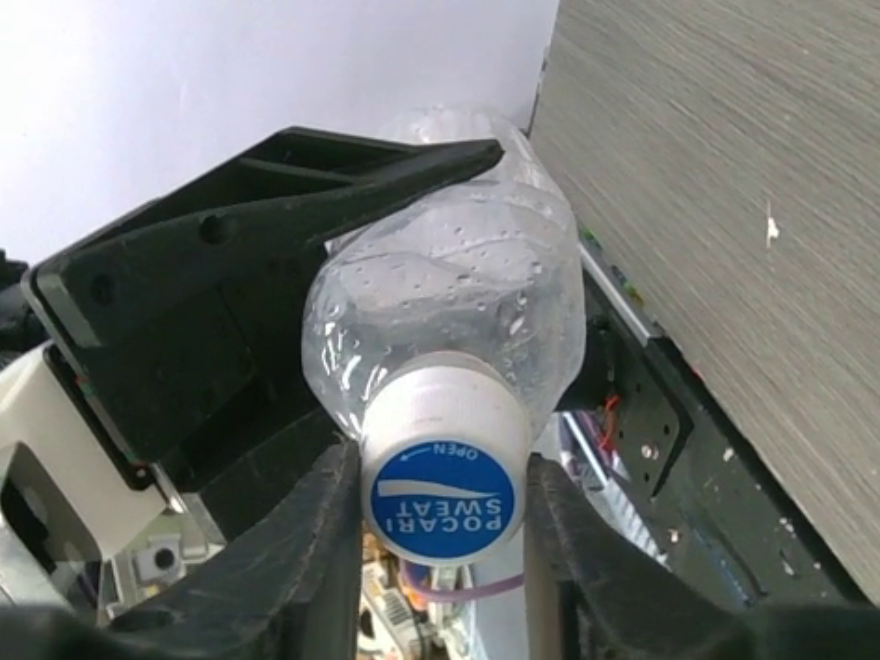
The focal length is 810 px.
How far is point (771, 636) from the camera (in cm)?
3.2
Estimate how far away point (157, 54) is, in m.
0.642
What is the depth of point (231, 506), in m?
0.224
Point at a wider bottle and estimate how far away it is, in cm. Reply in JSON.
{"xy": [445, 305], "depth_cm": 16.8}
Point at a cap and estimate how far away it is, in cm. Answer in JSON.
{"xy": [445, 426], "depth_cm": 13.1}
